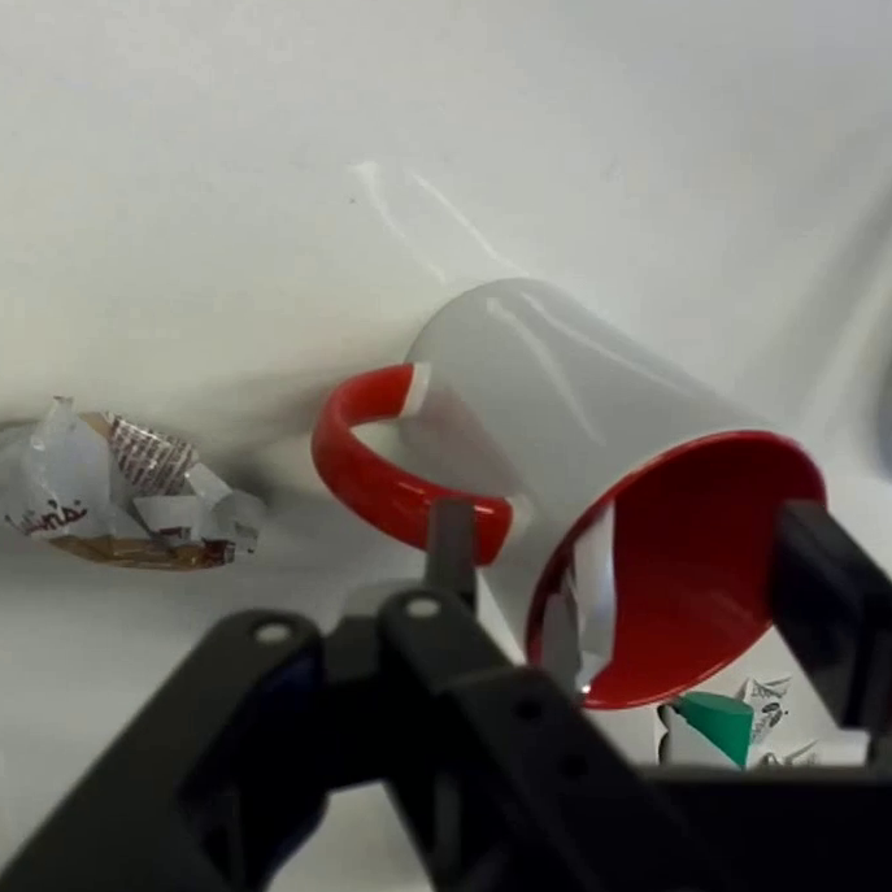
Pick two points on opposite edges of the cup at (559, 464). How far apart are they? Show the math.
Actual size: about 13.3 cm
Edges: (415, 342), (760, 634)
Size in pixels = sqrt((760 - 415)^2 + (634 - 342)^2) = 452 px
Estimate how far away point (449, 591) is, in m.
0.129
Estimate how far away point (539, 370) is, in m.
0.258
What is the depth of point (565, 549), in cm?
21.6
